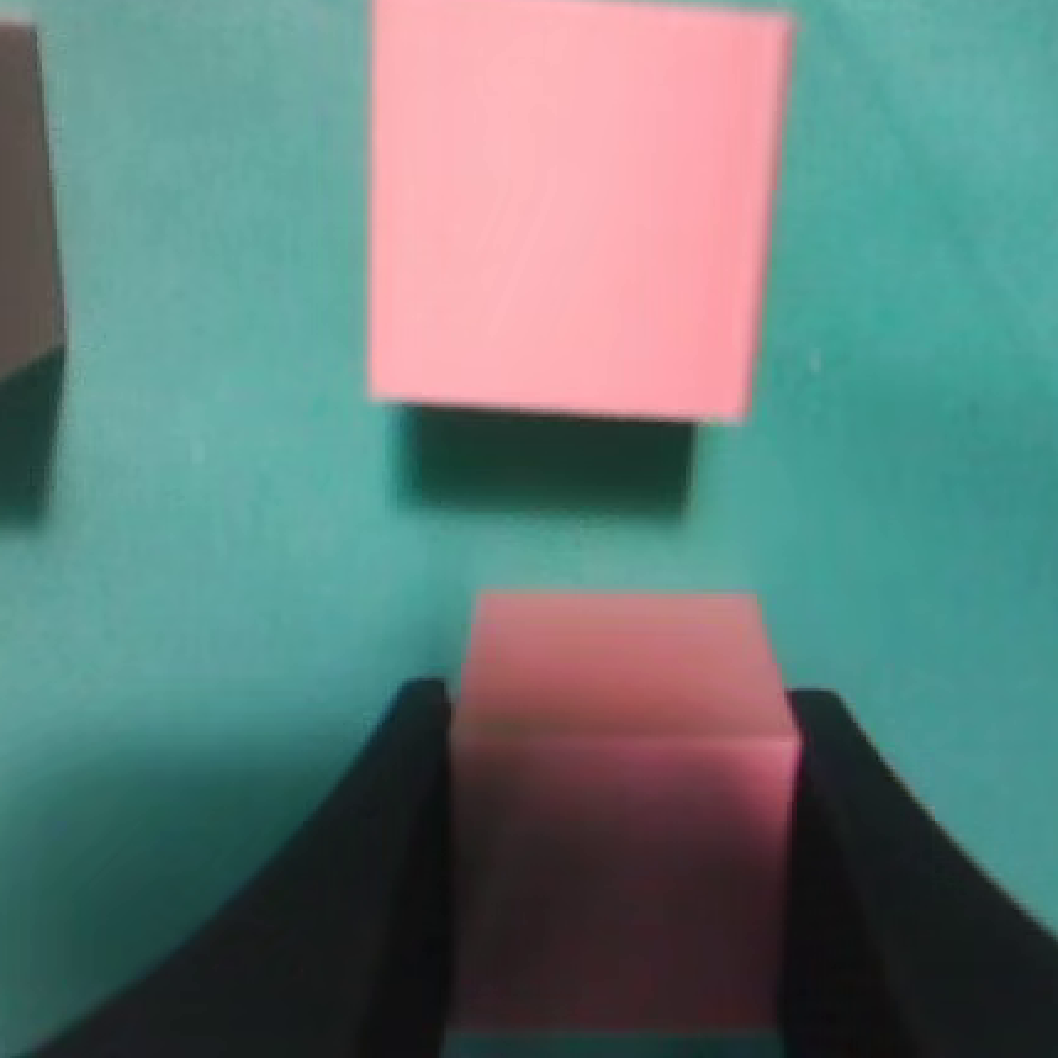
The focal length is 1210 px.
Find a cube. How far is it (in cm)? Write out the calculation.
Pixel: (578, 146)
Edge pixels: (369, 189), (770, 222)
Size in pixels = sqrt((770 - 369)^2 + (222 - 189)^2) = 402 px
Actual size: about 2.9 cm
Distance from the camera = focal length * actual size / size in pixels = 1210 * 2.9 / 402 = 8.7 cm
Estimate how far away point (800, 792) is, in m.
0.10
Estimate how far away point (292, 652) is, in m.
0.13
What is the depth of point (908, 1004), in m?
0.08
